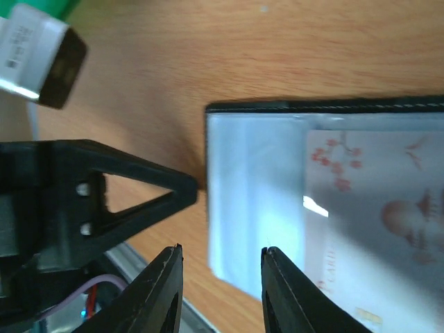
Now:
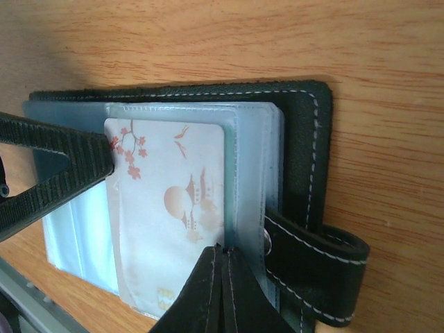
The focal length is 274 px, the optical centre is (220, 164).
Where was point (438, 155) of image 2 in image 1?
out of view
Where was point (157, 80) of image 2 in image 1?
[356, 87]
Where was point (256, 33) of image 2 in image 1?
out of view
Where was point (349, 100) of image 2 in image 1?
out of view
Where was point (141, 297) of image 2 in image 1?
hidden
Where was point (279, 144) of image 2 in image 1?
out of view
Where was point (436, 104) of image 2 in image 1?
out of view
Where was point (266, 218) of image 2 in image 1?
out of view
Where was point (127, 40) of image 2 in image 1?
[324, 48]
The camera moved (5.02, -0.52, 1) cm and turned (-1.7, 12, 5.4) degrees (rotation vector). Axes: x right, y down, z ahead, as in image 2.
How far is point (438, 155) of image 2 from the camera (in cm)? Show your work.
In image 1: out of view, so can't triangulate
Depth ≈ 6.3 cm
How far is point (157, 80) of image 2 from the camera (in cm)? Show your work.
In image 1: (356, 87)
Lens distortion: small
With the camera's turn undone = (356, 87) rotated by (1.7, -12, -5.4) degrees = (284, 75)
Disparity in x = 284 - 157 = 127 px
Pixels from centre = 284 - 220 = 64 px
Depth = (focal length × move right - pixels from centre × move ahead) / disparity = (274 × 5.02 - 64 × 1) / 127 = (1375.48 - 64) / 127 = 1311.48 / 127 = 10.3 cm
